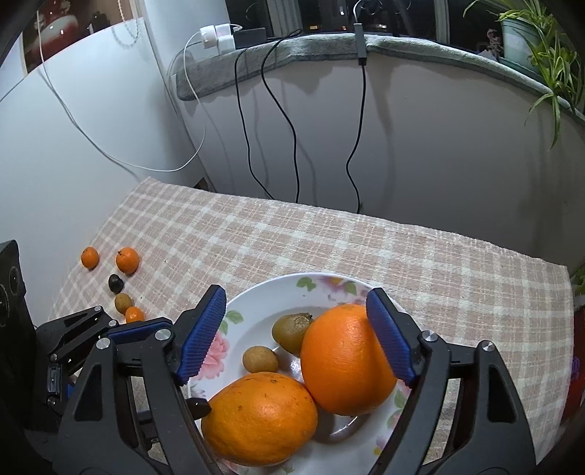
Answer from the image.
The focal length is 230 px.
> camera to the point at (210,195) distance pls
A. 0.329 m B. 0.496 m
A.
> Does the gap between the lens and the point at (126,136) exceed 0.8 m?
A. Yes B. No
B.
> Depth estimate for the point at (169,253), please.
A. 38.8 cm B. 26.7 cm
B.
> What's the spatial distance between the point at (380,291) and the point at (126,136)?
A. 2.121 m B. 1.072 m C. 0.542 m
C.
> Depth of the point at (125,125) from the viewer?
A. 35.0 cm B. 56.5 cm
A.
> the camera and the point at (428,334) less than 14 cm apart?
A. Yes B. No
A.
